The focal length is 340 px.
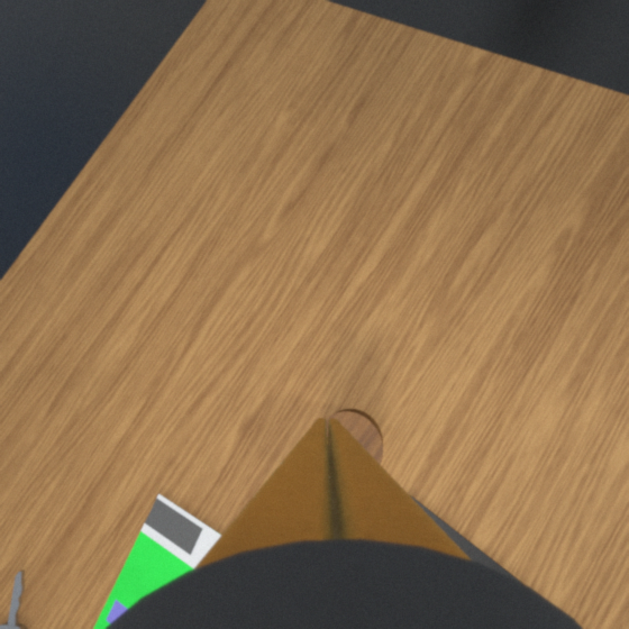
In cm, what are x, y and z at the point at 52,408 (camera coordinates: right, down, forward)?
(-19.2, 6.9, 25.0)

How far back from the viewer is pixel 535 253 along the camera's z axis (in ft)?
0.684

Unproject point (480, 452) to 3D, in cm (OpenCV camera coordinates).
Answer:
(9.3, 7.7, 19.2)

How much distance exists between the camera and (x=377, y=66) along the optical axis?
25.8cm

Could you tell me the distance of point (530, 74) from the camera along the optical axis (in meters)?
0.233

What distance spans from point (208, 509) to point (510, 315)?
220mm

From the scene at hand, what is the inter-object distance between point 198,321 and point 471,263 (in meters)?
0.187

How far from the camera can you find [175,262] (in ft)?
0.839

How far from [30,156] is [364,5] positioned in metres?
1.655

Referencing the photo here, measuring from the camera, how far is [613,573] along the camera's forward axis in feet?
0.557

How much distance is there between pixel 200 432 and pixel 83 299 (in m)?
0.143

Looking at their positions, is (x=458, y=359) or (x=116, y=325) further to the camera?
(x=116, y=325)

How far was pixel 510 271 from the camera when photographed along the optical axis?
0.209 m

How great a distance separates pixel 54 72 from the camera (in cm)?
170.6

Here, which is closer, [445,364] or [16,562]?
[445,364]

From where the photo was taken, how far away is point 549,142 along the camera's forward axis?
0.725ft

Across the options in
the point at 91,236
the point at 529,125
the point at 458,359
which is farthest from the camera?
the point at 91,236
